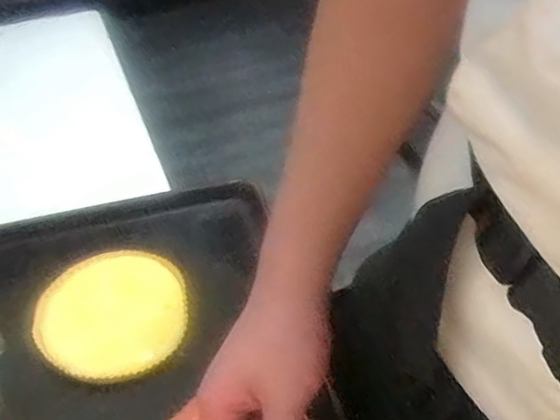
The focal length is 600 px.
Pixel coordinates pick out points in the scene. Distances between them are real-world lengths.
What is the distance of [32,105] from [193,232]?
0.55 metres

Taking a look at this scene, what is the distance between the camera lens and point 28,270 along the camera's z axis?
2.062ft

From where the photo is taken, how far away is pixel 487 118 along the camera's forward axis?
0.20m

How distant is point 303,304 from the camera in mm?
377

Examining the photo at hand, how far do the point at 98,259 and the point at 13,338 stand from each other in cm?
12.0

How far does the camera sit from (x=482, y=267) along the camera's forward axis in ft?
0.89

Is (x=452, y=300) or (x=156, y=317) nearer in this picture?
(x=452, y=300)

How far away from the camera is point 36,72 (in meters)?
1.06

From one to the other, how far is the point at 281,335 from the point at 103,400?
0.872 feet

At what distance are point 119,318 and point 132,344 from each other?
3.6cm

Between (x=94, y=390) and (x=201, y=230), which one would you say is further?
(x=201, y=230)

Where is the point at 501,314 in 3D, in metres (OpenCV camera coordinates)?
(0.096, 0.046, 0.263)

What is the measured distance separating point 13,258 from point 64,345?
129 millimetres

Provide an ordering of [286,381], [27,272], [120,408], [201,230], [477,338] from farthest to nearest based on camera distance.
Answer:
[201,230] → [27,272] → [120,408] → [286,381] → [477,338]

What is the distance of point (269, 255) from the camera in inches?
15.29

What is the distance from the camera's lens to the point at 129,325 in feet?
1.93

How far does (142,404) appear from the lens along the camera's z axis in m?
0.56

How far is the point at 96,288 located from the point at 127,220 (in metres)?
0.10

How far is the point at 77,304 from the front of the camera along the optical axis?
605 millimetres

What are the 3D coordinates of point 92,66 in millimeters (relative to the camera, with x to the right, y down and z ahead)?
(-351, -268, 1120)

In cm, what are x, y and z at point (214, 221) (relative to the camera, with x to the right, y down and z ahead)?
(-8.0, 1.4, 72.5)

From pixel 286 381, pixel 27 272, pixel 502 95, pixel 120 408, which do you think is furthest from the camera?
pixel 27 272

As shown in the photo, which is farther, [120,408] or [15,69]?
[15,69]
